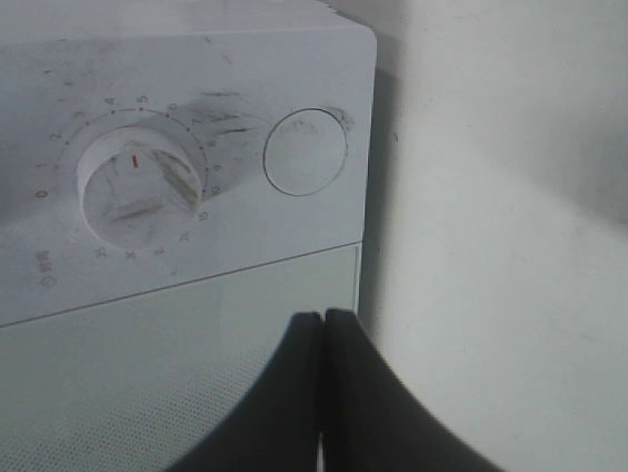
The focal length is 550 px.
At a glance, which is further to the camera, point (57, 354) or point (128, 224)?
point (57, 354)

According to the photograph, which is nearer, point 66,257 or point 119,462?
point 66,257

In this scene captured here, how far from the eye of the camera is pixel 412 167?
0.229 m

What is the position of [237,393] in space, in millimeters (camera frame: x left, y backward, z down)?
(34, -254, 70)

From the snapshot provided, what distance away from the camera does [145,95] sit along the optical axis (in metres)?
0.175

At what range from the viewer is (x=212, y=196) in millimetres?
202

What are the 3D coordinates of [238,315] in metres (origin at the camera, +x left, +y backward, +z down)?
(0.031, -0.233, 0.033)

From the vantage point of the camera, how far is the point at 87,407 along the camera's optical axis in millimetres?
222

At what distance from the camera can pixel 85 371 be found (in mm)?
214

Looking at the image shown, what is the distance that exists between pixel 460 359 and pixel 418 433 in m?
0.157

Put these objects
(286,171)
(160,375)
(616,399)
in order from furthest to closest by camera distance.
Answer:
(160,375), (286,171), (616,399)

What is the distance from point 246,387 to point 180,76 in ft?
0.470

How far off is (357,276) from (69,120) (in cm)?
13.6

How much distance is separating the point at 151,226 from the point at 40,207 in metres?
0.035

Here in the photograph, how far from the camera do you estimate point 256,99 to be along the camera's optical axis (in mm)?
192

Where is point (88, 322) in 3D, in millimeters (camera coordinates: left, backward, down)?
(81, -204, 31)

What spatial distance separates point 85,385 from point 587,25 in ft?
0.680

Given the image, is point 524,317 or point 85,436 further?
point 85,436

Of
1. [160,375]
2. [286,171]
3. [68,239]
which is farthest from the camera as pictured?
[160,375]

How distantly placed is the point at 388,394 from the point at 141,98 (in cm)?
13.1

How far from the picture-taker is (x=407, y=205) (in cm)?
23.8

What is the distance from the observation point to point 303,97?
0.656 feet

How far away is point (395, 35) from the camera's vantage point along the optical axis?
222 mm
